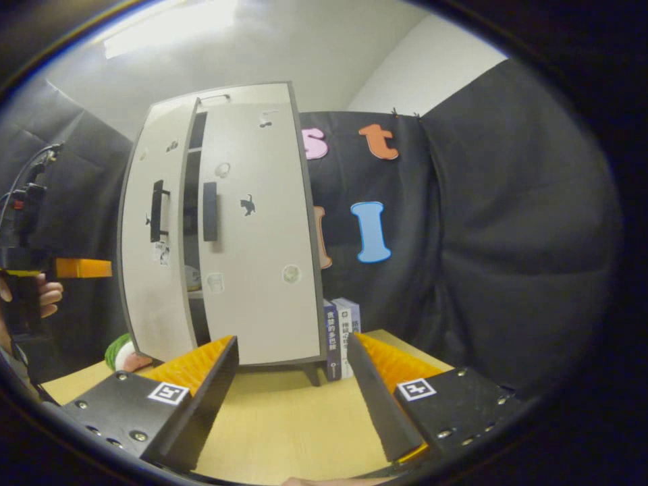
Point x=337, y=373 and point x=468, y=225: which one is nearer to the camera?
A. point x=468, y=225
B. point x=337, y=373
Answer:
B
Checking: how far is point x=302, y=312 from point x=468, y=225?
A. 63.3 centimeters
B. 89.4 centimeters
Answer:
B
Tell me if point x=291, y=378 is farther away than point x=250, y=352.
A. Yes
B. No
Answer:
A
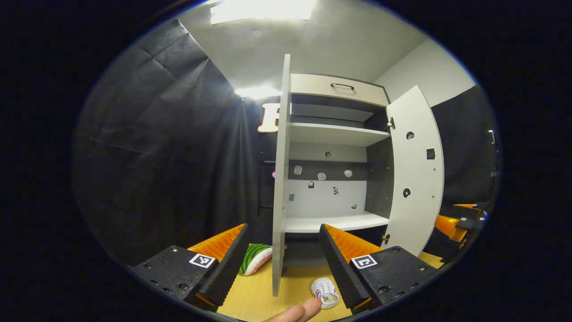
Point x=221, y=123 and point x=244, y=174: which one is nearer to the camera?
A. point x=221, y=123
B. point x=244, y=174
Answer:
A
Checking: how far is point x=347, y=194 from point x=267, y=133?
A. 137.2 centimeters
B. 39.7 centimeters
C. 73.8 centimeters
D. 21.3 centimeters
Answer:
C
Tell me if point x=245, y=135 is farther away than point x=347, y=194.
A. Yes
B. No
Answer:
A
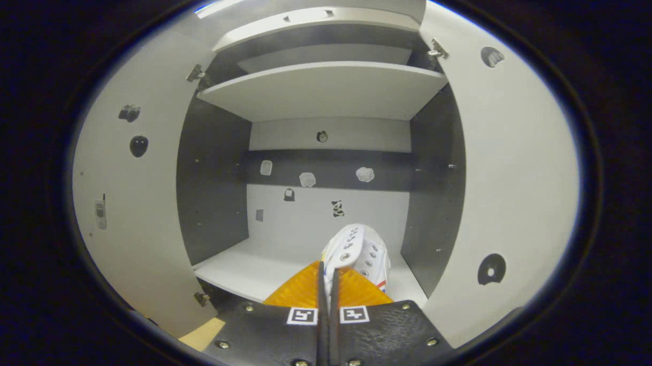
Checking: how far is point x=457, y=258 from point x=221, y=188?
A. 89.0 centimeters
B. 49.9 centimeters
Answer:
B
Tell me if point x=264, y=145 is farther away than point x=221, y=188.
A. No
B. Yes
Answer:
B
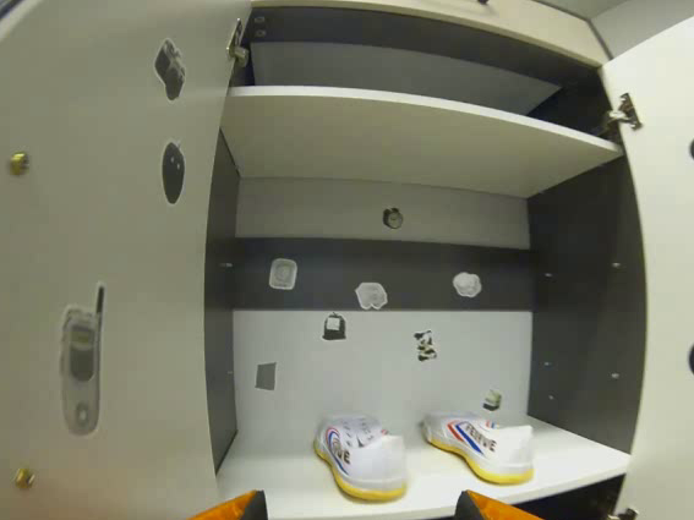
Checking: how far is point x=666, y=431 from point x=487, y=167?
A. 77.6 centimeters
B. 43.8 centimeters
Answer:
B
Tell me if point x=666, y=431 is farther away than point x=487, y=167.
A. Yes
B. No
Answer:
B
